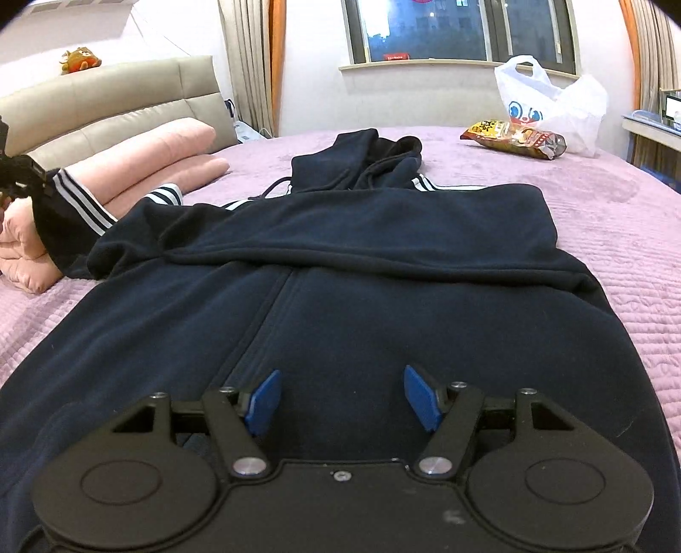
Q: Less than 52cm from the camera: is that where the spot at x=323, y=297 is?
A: yep
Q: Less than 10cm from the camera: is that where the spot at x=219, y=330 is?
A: nope
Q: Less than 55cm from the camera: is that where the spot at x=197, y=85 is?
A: nope
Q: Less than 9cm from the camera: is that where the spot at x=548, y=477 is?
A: yep
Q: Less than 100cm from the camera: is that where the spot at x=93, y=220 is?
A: yep
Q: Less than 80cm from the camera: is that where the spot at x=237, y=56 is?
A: nope
